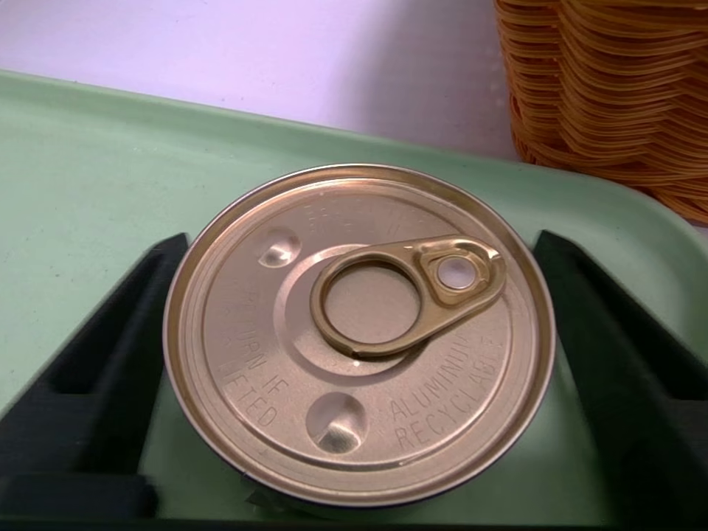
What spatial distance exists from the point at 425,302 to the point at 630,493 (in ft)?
0.146

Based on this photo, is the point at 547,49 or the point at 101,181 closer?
the point at 547,49

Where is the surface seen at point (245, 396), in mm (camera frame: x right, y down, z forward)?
(-19, 23, 81)

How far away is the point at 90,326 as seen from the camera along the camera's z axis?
83 mm

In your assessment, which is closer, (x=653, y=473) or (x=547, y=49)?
(x=653, y=473)

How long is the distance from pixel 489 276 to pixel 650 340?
29 millimetres

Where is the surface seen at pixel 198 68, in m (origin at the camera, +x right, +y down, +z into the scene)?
(-0.068, -0.086, 0.204)

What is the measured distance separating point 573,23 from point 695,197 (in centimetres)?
6.6

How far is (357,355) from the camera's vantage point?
8.4 centimetres

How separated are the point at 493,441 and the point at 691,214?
0.327ft

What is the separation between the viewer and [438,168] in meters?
0.148

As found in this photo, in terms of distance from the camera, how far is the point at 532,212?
14.1 cm

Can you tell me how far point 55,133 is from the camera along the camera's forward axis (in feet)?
0.562

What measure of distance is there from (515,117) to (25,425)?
0.133 meters

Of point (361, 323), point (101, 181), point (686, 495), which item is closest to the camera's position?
point (686, 495)

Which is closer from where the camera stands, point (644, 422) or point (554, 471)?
point (644, 422)

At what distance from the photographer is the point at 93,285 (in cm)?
13.3

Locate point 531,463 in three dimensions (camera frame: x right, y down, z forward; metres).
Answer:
(0.039, 0.043, 0.107)

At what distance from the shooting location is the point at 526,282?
0.303ft

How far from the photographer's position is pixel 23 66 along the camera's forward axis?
20.5cm

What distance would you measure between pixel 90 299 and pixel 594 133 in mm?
138

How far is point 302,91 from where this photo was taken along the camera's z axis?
193mm

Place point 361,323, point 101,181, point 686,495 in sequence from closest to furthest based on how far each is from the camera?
point 686,495 < point 361,323 < point 101,181
